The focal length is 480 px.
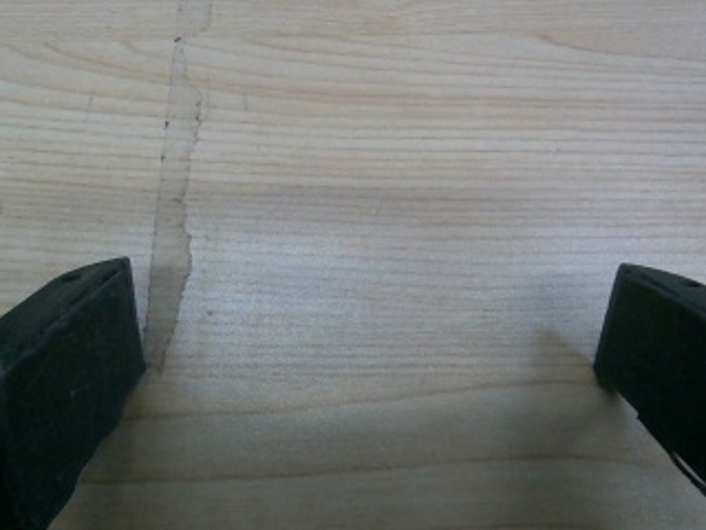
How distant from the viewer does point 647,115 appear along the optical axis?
0.426 feet

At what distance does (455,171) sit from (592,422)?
0.209 ft

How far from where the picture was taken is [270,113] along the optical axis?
0.408 feet

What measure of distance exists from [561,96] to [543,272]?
0.175 feet

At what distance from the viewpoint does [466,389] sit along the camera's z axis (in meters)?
0.10

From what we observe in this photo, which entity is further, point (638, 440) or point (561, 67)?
point (561, 67)

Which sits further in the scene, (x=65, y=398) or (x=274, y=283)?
(x=274, y=283)

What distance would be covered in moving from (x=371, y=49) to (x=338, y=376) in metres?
0.09

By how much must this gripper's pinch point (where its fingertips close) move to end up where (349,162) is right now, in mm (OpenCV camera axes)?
(-4, -32, 7)

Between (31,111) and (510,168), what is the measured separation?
12.5 centimetres

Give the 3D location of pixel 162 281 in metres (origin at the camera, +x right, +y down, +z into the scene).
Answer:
(-0.042, 0.004, 0.104)

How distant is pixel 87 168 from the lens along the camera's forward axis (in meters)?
0.11

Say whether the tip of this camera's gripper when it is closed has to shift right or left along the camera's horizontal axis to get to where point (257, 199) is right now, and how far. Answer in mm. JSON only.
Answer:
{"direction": "left", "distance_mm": 26}

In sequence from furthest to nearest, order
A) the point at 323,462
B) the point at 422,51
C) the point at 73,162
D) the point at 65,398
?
the point at 422,51 > the point at 73,162 > the point at 323,462 > the point at 65,398

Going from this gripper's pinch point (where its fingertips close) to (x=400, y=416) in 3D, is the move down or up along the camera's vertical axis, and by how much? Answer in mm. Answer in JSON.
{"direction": "down", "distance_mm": 24}

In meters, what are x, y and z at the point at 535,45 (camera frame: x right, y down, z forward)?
(0.052, -0.063, 0.139)

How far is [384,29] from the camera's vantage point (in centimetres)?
13.8

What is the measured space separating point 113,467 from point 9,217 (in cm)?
6.4

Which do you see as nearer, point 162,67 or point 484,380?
point 484,380

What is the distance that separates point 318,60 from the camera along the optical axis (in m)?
0.13

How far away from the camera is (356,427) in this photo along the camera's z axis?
94 mm

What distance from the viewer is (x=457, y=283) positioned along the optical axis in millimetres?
109

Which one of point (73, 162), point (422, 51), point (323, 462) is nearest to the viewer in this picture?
point (323, 462)

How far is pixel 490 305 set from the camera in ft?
0.35

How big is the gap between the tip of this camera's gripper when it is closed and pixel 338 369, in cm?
2.2

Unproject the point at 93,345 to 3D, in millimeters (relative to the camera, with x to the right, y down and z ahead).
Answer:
(-39, 12, 70)

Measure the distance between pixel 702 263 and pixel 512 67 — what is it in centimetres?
6.9
